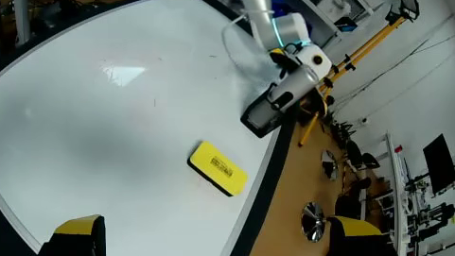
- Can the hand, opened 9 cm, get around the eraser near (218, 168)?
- yep
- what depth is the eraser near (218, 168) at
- Depth: 34.8 cm.
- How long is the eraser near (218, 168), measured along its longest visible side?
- Somewhere around 11.7 cm.
